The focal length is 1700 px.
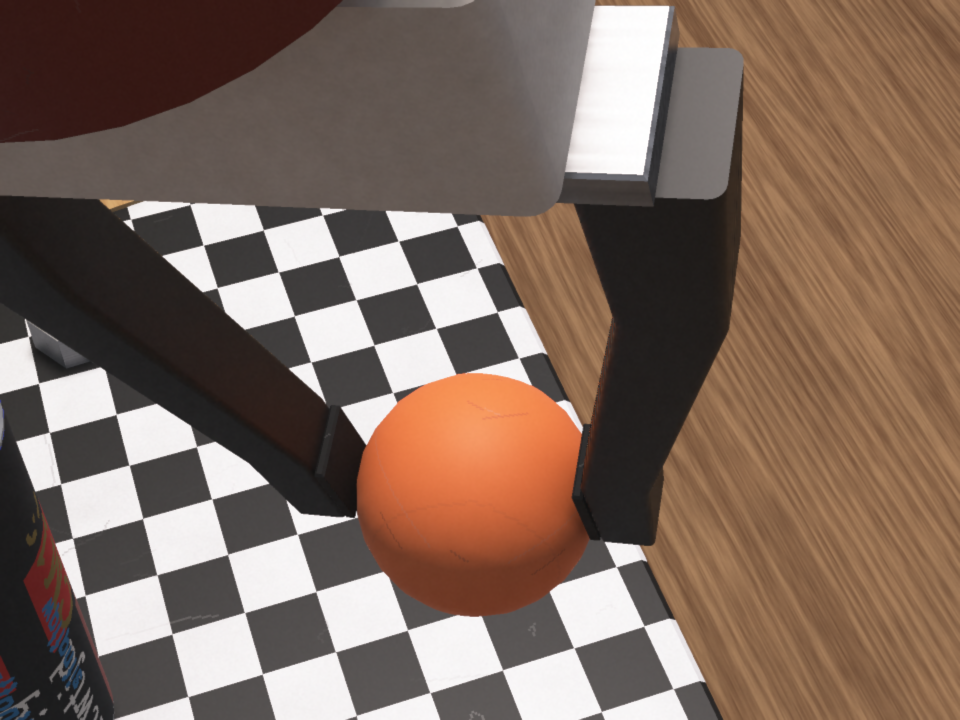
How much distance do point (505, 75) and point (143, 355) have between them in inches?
4.38

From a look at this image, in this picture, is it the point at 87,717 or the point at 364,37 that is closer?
the point at 364,37

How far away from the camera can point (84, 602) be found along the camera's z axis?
1.600 ft

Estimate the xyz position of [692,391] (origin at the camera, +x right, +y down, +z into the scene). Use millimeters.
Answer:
(28, 4, 227)

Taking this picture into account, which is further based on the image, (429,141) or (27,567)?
(27,567)

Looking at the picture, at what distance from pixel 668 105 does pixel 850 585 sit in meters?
1.063

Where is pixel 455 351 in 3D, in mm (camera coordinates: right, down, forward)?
(-8, -3, 546)

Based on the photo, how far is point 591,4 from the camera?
18.3 centimetres

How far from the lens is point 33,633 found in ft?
1.299

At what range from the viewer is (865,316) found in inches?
53.79

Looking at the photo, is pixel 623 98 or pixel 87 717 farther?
pixel 87 717

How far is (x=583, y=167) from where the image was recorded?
17.6 cm

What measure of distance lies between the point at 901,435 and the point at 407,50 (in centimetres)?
118.5

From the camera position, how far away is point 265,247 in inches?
22.75

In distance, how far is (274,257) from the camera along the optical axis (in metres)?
0.575

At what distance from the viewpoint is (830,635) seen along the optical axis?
1.176m
